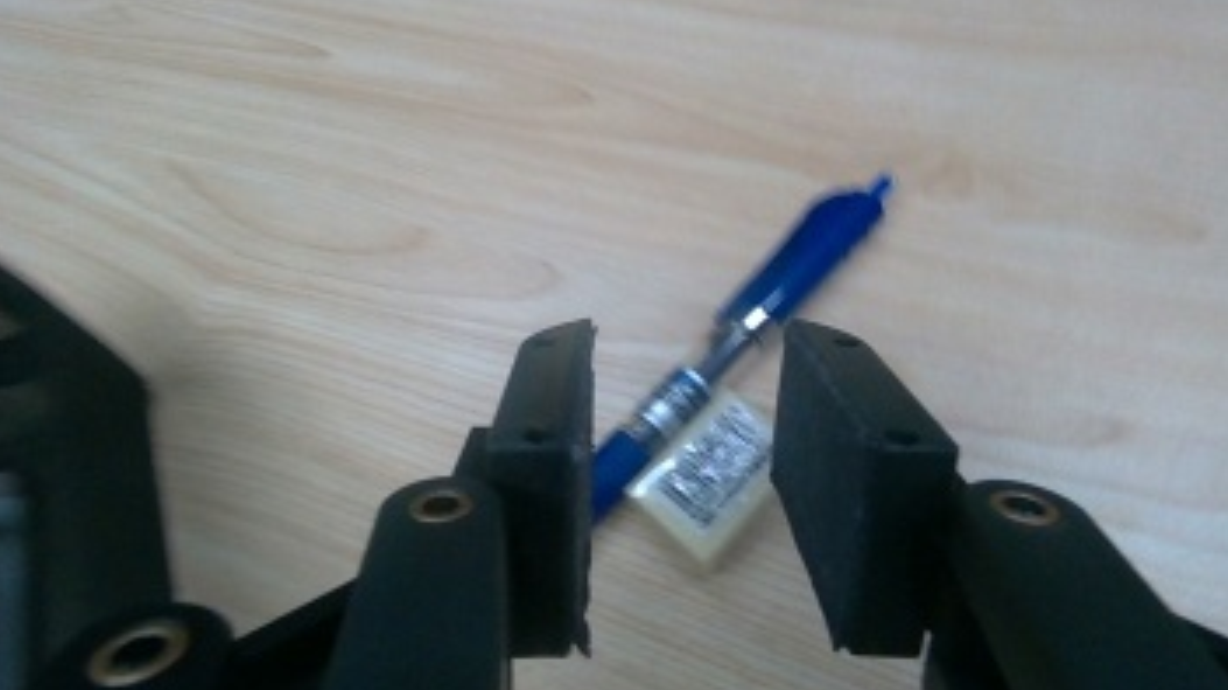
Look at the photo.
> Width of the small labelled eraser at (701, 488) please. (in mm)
21 mm
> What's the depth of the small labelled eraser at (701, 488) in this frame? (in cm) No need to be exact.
15 cm
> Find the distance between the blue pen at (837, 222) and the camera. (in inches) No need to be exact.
7 in
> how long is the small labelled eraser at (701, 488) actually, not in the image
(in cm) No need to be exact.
3 cm
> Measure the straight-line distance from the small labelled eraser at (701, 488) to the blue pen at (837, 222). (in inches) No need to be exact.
3 in
